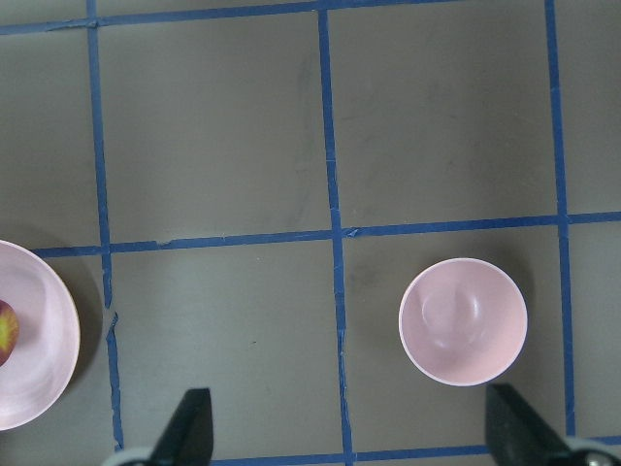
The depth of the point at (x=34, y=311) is 46.8 cm.
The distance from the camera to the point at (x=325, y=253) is 46.8 cm.
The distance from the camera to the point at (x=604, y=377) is 47.0 cm.
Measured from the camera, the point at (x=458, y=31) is 45.9 cm away.
